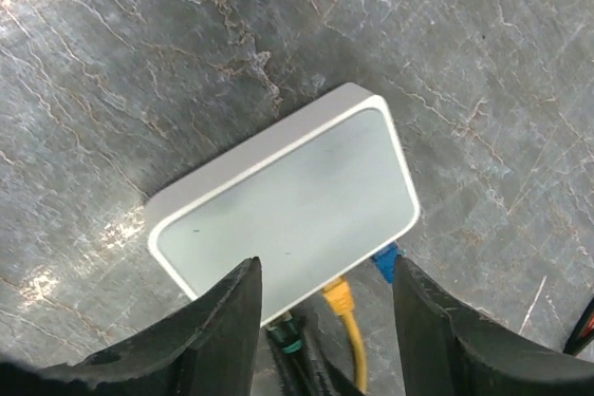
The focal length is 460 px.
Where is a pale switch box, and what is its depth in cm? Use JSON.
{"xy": [291, 207], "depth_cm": 17.6}
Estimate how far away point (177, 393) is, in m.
0.066
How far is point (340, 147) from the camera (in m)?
0.172
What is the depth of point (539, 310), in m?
0.329
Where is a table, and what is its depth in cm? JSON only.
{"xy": [37, 116], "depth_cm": 15.5}
